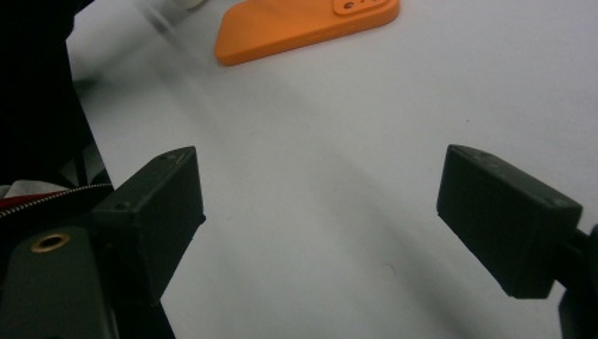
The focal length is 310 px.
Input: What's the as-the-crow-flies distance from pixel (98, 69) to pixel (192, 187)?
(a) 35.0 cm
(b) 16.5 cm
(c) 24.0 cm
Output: a
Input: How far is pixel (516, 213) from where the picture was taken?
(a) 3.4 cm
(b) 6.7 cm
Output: b
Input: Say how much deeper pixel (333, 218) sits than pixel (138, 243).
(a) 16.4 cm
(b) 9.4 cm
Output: b
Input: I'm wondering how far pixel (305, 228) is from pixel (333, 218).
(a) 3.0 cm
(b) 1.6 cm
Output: b
